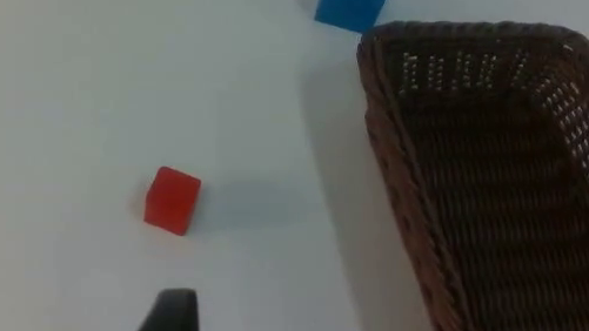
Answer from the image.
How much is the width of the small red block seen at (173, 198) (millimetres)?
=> About 32mm across.
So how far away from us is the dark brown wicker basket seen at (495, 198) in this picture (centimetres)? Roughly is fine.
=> Roughly 51cm from the viewpoint.
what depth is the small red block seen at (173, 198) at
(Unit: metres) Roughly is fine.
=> It's roughly 0.45m from the lens.
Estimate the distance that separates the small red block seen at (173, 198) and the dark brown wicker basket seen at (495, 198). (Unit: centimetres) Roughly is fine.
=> roughly 23cm
